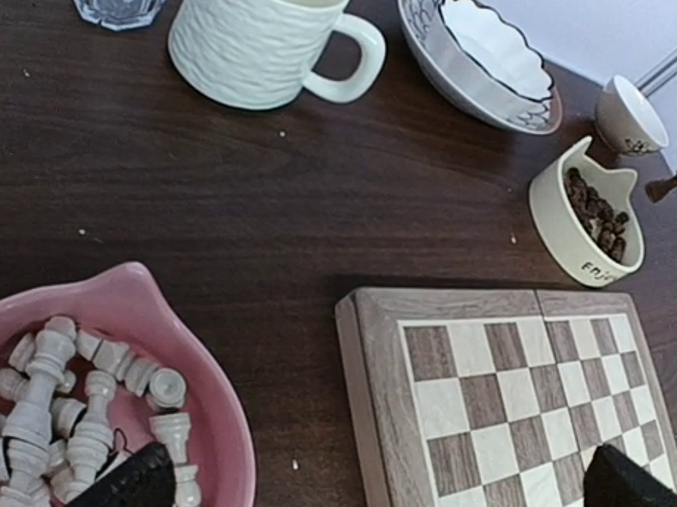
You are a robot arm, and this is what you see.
Judging by the wrist camera, the tool tip reaches alignment with the ribbed white mug by moving up.
In the gripper's forward direction, the gap from the tips to the pink bowl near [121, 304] measures 0.078 metres.
The lateral shift required before the jaws line up with the pink bowl is 0.098 metres left.
